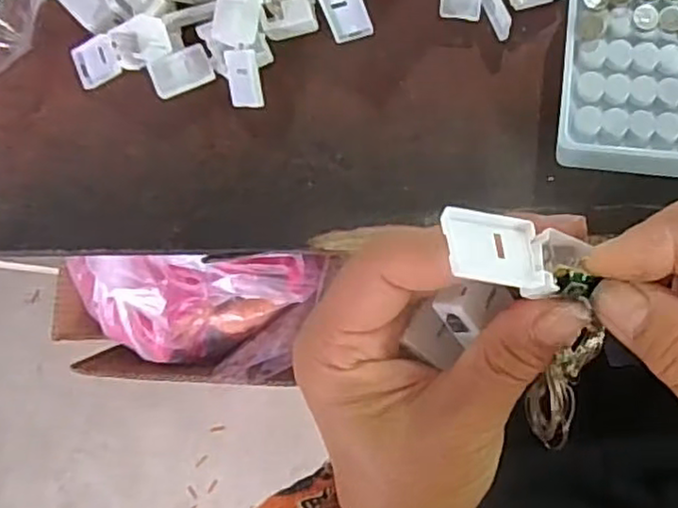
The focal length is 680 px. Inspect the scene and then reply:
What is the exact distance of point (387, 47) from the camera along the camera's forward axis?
33.7 cm

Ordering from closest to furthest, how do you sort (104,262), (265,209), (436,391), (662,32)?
1. (436,391)
2. (662,32)
3. (265,209)
4. (104,262)

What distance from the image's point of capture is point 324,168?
1.107ft

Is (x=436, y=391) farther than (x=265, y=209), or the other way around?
(x=265, y=209)

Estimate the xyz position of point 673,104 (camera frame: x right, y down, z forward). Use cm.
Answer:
(14.7, -6.6, 27.1)

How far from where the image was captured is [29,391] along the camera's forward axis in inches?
45.65

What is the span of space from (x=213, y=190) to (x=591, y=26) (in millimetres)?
196

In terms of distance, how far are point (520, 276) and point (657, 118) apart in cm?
15.1

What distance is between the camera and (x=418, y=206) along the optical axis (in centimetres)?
32.5

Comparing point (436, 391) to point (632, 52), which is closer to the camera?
point (436, 391)

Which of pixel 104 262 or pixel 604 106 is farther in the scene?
pixel 104 262

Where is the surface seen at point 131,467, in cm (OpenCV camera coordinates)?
(-28.7, 31.2, 110.4)

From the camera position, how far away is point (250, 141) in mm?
348

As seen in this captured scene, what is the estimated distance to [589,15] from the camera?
28.3 centimetres

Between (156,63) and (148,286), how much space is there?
393mm

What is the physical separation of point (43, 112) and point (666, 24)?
303 mm

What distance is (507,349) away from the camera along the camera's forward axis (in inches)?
7.40

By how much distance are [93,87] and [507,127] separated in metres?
0.206

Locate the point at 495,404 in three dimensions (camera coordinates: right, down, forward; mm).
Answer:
(46, 44, 193)

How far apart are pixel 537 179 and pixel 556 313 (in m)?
0.149

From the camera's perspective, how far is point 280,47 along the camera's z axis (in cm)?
34.9

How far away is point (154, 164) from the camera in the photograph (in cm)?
36.1

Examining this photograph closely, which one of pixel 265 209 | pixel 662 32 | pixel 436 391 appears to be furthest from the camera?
pixel 265 209
